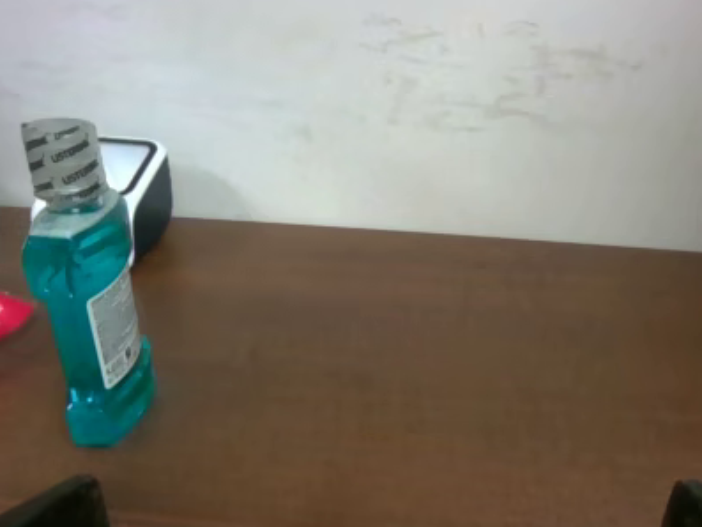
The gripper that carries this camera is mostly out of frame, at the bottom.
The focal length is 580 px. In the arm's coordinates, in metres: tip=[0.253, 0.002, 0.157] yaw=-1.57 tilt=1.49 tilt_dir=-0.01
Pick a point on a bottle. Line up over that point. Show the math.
Bottle: pixel (78, 243)
Spot straight below the gripper: below the image
Error right in the image ~ -0.143 m
Error up in the image ~ 0.183 m
Image right, in the arm's axes = (cos(yaw), sin(yaw)) = (cos(-1.57), sin(-1.57)) = (0.001, -1.000)
Image up, in the arm's axes = (-sin(yaw), cos(yaw)) = (1.000, 0.001)
Move = error right * image right + error up * image up = -0.143 * (0.001, -1.000) + 0.183 * (1.000, 0.001) = (0.183, 0.143) m
Target = tip + move = (0.253, 0.002) + (0.183, 0.143) = (0.436, 0.145) m
Distance to move = sqrt(0.183**2 + 0.143**2) = 0.232 m
Lined up to begin with (within 0.02 m)? 0.232 >= 0.02, so no
